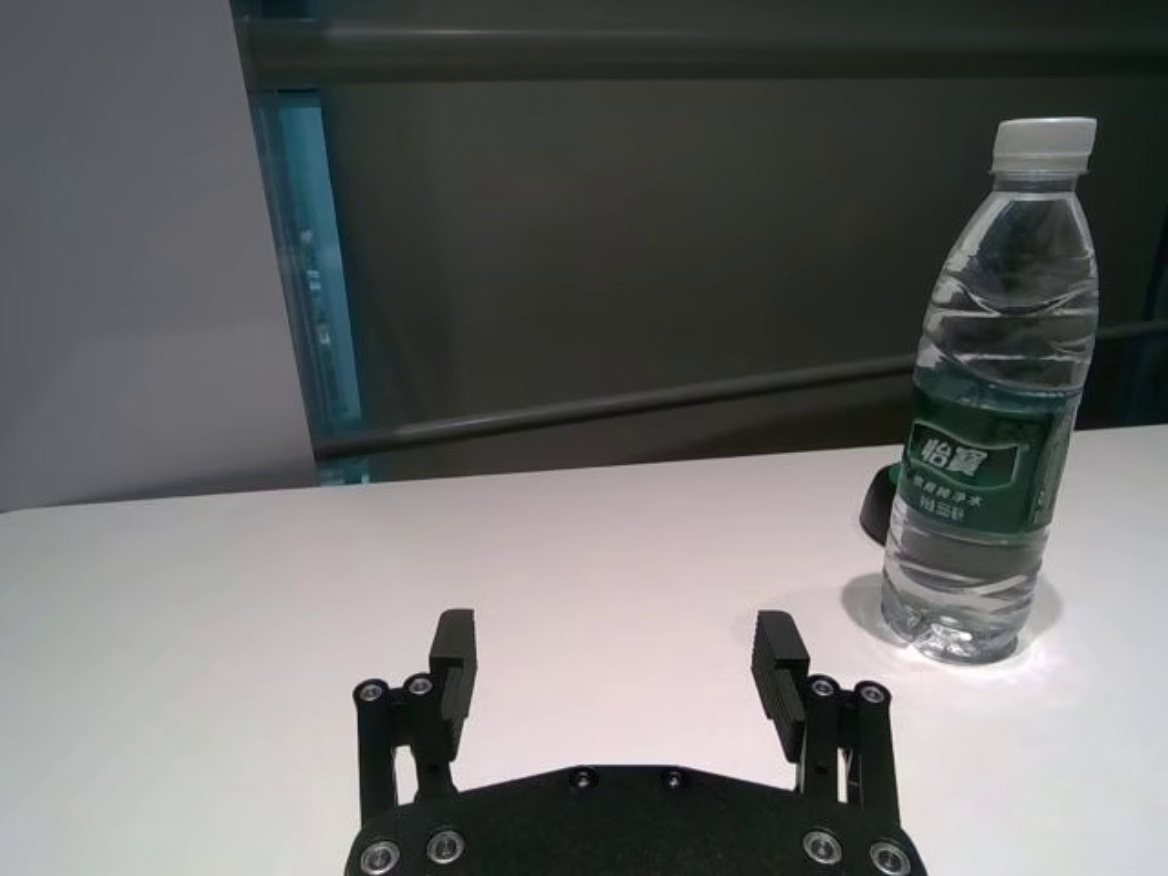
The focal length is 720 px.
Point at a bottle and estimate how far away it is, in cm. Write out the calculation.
Location: (995, 393)
Edges: (925, 655), (1052, 118)
Span in pixels = sqrt((1052 - 925)**2 + (655 - 118)**2) = 552 px
Actual span ~ 23.2 cm
Depth = focal length * actual span / span in pixels = 720 * 23.2 / 552 = 30.3 cm
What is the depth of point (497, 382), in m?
0.978
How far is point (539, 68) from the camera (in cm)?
65.0
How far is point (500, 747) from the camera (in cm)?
29.0
